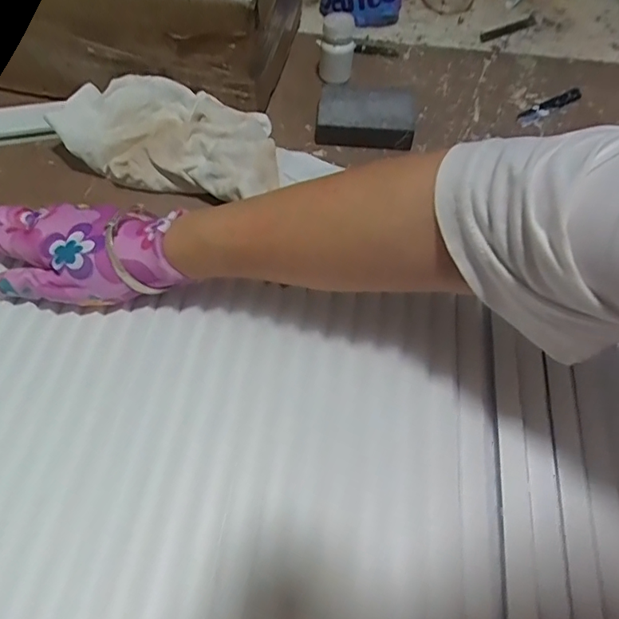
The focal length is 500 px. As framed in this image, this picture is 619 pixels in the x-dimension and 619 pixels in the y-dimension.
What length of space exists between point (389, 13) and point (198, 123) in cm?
38.0

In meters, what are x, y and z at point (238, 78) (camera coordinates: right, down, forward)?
(-0.071, -0.231, 0.497)

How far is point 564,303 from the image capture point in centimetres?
24.2

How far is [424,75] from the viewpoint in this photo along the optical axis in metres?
0.596

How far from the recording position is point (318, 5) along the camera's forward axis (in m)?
0.712

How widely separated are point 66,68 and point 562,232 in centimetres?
52.0

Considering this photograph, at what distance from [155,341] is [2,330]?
0.111 meters

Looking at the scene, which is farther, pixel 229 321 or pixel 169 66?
pixel 169 66

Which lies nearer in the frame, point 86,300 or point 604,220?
point 604,220

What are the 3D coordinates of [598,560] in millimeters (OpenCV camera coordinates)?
(168, 145, 288)

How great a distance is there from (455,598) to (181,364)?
0.216m

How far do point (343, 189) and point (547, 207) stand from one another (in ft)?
0.359

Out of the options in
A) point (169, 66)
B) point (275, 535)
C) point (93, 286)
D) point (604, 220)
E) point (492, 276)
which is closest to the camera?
point (604, 220)

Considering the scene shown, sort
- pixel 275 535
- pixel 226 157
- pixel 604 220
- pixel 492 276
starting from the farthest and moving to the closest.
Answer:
pixel 226 157 > pixel 275 535 > pixel 492 276 > pixel 604 220

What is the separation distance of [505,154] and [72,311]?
306mm

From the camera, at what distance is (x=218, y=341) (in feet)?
1.157

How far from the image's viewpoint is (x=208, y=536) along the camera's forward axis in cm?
28.5

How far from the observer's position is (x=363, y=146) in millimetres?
522

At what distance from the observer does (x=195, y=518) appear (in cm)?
28.8

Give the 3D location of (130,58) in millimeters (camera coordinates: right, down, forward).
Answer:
(-181, -254, 502)

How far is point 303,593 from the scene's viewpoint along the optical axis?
0.893 feet

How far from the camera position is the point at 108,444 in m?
0.309
